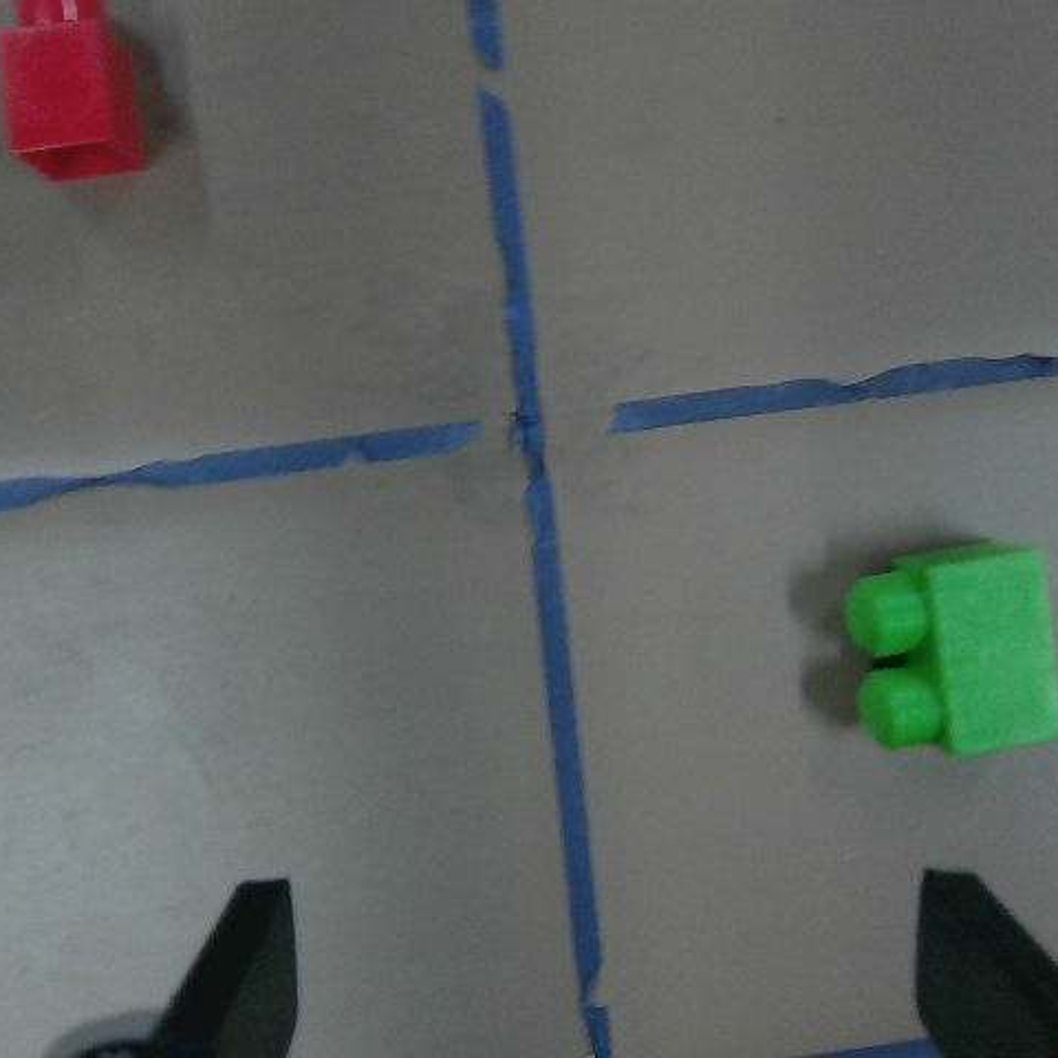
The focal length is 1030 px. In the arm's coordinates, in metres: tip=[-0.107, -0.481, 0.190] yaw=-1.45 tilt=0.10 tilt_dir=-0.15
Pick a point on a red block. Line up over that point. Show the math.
Red block: pixel (67, 76)
Spot straight below the gripper: (547, 684)
Offset right in the image ≈ -0.141 m
Offset up in the image ≈ 0.194 m
Image right, in the arm's axes = (cos(yaw), sin(yaw)) = (cos(-1.45), sin(-1.45)) = (0.121, -0.993)
Image up, in the arm's axes = (-sin(yaw), cos(yaw)) = (0.993, 0.121)
Move = offset right · image right + offset up · image up = -0.141 · (0.121, -0.993) + 0.194 · (0.993, 0.121) = (0.176, 0.163) m
Goal = tip + move = (-0.107, -0.481) + (0.176, 0.163) = (0.069, -0.318) m
Length of the move = √(0.176² + 0.163²) = 0.240 m
Lined up before moving (within 0.02 m)? 0.240 ≥ 0.02, so no
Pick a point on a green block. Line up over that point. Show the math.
Green block: pixel (957, 622)
Spot straight below the gripper: (547, 684)
Offset right in the image ≈ 0.129 m
Offset up in the image ≈ 0.023 m
Image right, in the arm's axes = (cos(yaw), sin(yaw)) = (cos(-1.45), sin(-1.45)) = (0.121, -0.993)
Image up, in the arm's axes = (-sin(yaw), cos(yaw)) = (0.993, 0.121)
Move = offset right · image right + offset up · image up = 0.129 · (0.121, -0.993) + 0.023 · (0.993, 0.121) = (0.038, -0.125) m
Goal = tip + move = (-0.107, -0.481) + (0.038, -0.125) = (-0.069, -0.606) m
Length of the move = √(0.038² + (-0.125)²) = 0.131 m
Lined up before moving (within 0.02 m)? 0.131 ≥ 0.02, so no
